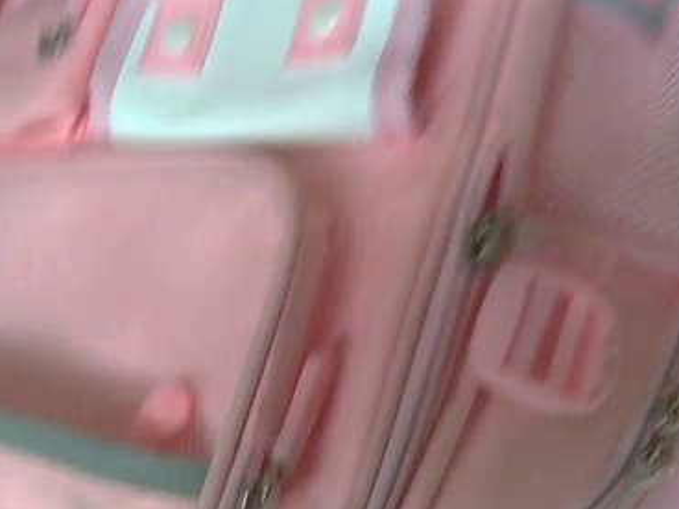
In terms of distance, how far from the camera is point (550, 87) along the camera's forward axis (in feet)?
0.621

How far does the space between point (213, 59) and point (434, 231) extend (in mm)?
103

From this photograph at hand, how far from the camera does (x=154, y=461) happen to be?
170mm

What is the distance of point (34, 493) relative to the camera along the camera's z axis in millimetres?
186

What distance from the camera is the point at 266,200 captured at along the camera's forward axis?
0.189 metres

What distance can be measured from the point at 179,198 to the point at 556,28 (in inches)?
4.35

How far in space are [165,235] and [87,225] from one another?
0.037 metres

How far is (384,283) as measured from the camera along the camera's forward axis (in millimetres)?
170

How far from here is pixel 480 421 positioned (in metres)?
0.163

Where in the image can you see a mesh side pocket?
[657,118]

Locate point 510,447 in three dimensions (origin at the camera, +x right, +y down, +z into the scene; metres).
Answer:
(0.039, 0.044, 0.163)

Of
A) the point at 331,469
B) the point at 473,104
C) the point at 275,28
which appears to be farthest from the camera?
the point at 275,28

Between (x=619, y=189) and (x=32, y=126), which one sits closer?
(x=619, y=189)

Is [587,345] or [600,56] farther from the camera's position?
[600,56]

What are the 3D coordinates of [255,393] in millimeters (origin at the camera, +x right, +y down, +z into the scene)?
(-19, 32, 165)

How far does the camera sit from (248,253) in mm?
185

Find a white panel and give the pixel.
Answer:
(251,54)

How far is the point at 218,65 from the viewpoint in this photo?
22.9cm

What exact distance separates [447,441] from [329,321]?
4.0 centimetres
